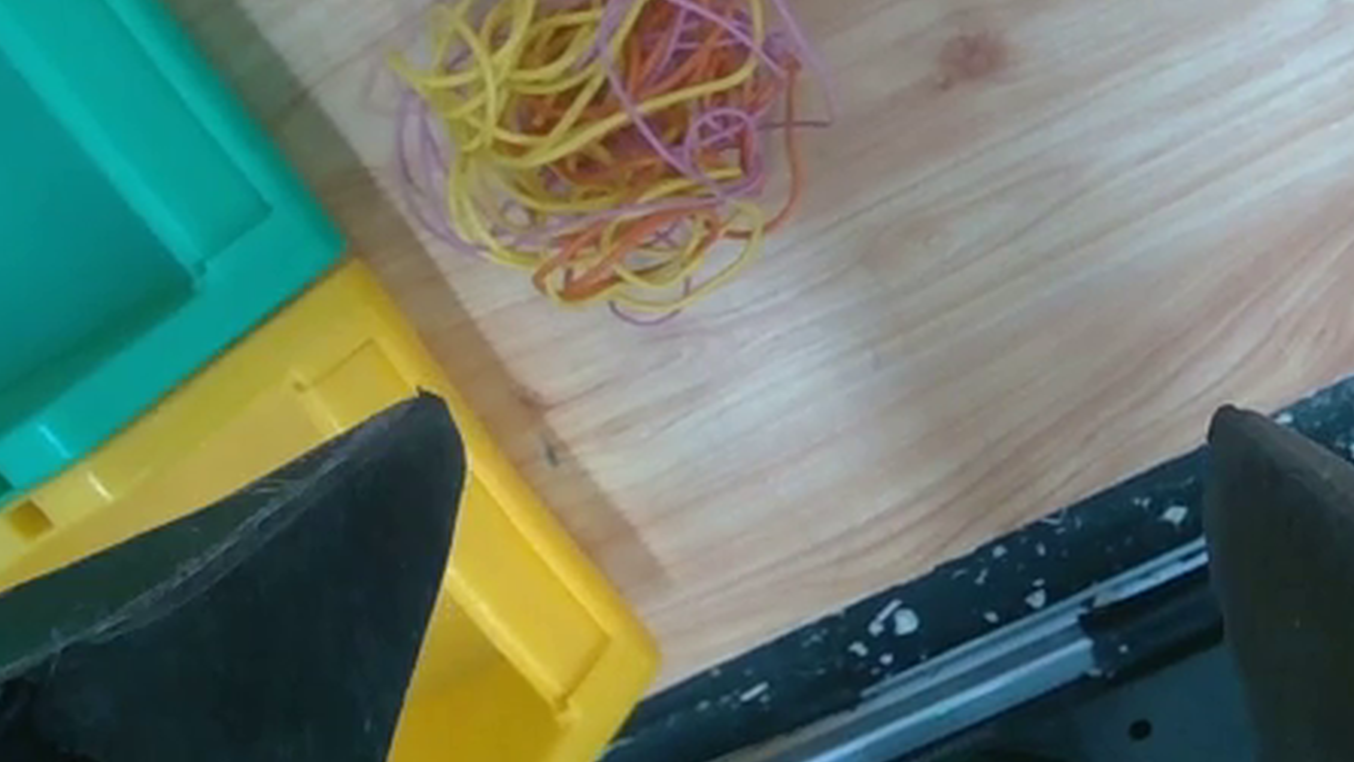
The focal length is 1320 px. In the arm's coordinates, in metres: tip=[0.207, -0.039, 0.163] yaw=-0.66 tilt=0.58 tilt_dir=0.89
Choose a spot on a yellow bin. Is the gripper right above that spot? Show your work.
Yellow bin: at (541, 657)
Going straight down, the gripper lands at: (817, 139)
Error right in the picture ~ -0.060 m
Error up in the picture ~ -0.109 m
Picture right, in the arm's axes = (cos(yaw), sin(yaw)) = (cos(-0.66), sin(-0.66)) = (0.790, -0.613)
Picture up, in the arm's axes = (-sin(yaw), cos(yaw)) = (0.613, 0.790)
Move = error right * picture right + error up * picture up = -0.060 * (0.790, -0.613) + (-0.109) * (0.613, 0.790) = (-0.114, -0.049) m
Target = tip + move = (0.207, -0.039) + (-0.114, -0.049) = (0.093, -0.088) m
Distance to move = sqrt((-0.114)**2 + (-0.049)**2) = 0.124 m
Lined up (within 0.02 m)? 0.124 >= 0.02, so no
